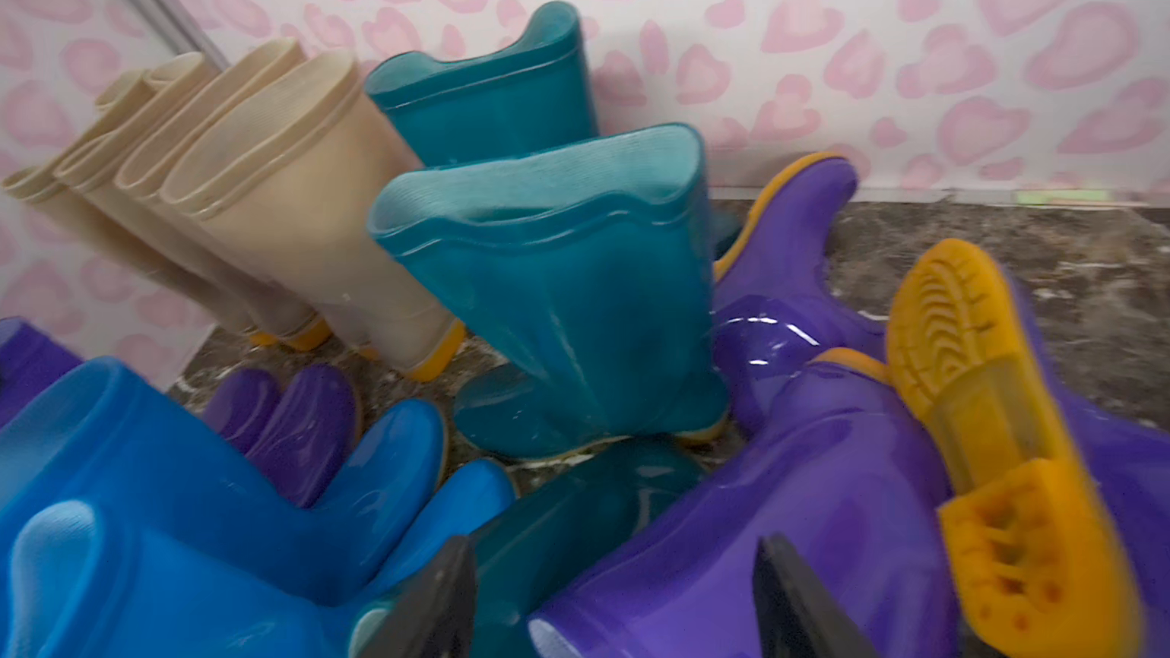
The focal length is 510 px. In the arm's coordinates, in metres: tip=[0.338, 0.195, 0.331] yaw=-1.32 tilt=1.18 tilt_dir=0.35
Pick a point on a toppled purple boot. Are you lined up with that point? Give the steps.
Toppled purple boot: pixel (676, 587)
Where the gripper would land if lowered straight down: (699, 655)
Gap right in the picture ≈ -0.007 m
Gap up in the picture ≈ 0.024 m
Picture right, in the arm's axes = (cos(yaw), sin(yaw)) = (cos(-1.32), sin(-1.32)) = (0.248, -0.969)
Picture up, in the arm's axes = (-sin(yaw), cos(yaw)) = (0.969, 0.248)
Move = gap right × picture right + gap up × picture up = -0.007 × (0.248, -0.969) + 0.024 × (0.969, 0.248) = (0.022, 0.013) m
Target = tip + move = (0.338, 0.195) + (0.022, 0.013) = (0.360, 0.208) m
Length of the move = √(0.022² + 0.013²) = 0.026 m
Lined up (within 0.02 m)? 0.026 ≥ 0.02, so no
